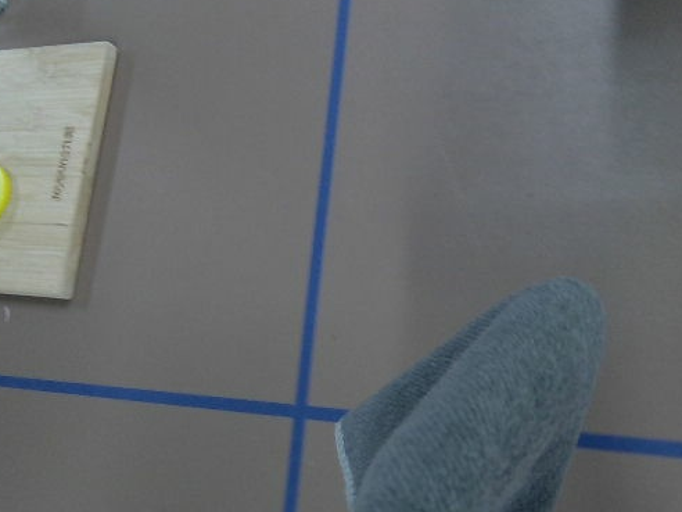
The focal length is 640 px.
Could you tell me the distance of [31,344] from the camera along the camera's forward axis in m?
0.57

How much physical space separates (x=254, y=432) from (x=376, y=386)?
0.10 meters

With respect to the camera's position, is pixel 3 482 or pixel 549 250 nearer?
pixel 549 250

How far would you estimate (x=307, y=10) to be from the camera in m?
0.55

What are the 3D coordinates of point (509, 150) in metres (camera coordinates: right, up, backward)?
(0.122, 0.076, -0.466)

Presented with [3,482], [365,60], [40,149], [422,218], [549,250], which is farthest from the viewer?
[40,149]

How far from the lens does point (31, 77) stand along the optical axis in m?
0.62

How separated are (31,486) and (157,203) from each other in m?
0.27

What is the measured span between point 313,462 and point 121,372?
0.612 feet

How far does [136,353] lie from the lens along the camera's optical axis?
534 mm

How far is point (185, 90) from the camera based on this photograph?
57.2cm

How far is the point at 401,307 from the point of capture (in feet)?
1.54

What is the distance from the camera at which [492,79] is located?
48.0cm

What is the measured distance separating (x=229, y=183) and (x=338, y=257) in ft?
0.39

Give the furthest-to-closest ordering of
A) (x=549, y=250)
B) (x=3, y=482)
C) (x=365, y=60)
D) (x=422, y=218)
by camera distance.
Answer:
(x=3, y=482)
(x=365, y=60)
(x=422, y=218)
(x=549, y=250)

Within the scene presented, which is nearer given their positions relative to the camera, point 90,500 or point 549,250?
point 549,250

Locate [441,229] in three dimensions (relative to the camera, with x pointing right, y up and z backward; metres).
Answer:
(0.074, 0.019, -0.470)

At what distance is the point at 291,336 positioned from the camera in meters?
0.49

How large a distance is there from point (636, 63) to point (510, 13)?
0.326 ft

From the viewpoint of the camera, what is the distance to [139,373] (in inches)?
20.85

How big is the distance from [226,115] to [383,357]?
9.81 inches

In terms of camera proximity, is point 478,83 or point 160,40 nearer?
point 478,83

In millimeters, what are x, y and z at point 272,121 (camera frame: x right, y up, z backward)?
(-57, 112, -536)
